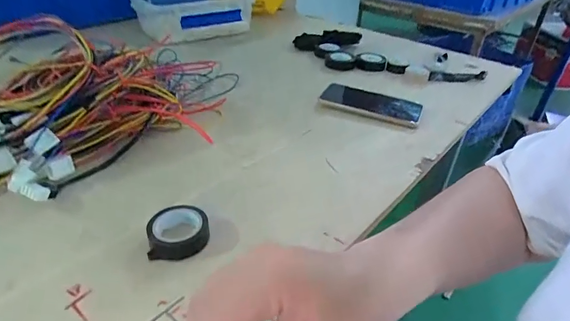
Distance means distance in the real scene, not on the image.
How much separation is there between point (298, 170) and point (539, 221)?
10.43 inches

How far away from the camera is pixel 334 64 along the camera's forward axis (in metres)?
0.775

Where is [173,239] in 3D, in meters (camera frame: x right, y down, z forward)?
(-0.101, 0.071, 0.346)

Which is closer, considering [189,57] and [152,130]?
[152,130]

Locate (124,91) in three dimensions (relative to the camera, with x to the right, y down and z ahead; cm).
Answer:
(-20.0, -8.6, 47.6)

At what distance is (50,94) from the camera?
0.426 metres

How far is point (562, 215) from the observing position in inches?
10.23

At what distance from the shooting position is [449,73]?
775 millimetres

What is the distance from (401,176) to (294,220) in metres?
0.149

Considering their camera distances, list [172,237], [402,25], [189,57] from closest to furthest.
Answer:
[172,237]
[189,57]
[402,25]

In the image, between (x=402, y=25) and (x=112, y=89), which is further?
(x=402, y=25)

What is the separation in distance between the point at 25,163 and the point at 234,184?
0.712 feet

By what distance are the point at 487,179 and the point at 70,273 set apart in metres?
0.367

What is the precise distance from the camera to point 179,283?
32.2cm

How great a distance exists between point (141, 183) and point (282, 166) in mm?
167

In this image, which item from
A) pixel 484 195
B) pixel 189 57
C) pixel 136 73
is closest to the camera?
pixel 484 195

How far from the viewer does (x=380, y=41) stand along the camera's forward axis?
900 mm

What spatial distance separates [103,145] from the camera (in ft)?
1.520

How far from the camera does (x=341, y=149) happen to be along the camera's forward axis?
1.717ft

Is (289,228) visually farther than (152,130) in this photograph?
No

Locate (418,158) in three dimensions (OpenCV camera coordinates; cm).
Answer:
(18.0, -0.3, 51.0)

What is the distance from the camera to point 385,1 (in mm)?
1631

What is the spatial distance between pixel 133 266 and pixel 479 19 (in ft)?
4.524
